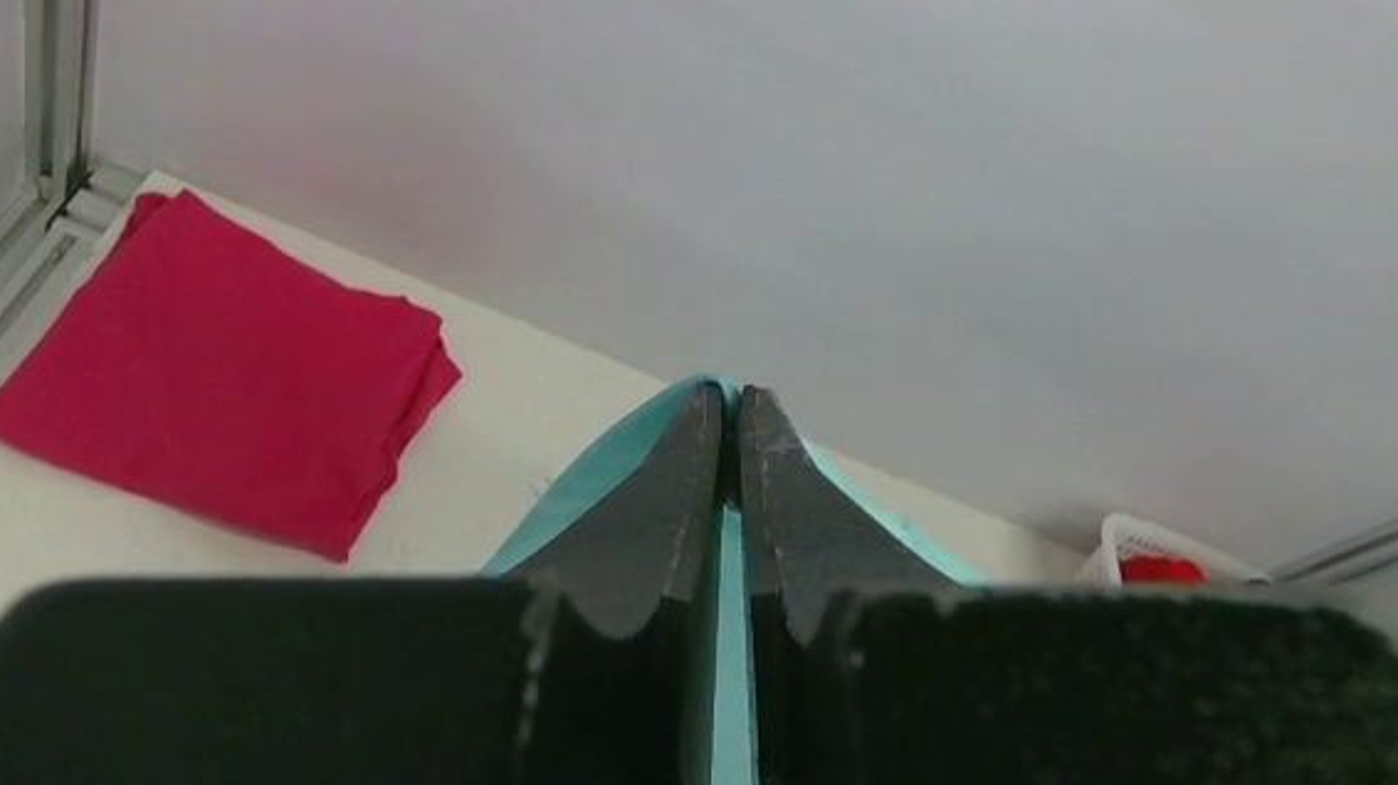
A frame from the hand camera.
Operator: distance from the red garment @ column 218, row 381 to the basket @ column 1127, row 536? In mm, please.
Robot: About 800 millimetres
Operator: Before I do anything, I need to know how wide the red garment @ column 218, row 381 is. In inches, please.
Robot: About 9.1 inches
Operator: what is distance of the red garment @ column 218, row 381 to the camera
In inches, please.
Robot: About 25.2 inches
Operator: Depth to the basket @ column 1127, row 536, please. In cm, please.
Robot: About 93.5 centimetres
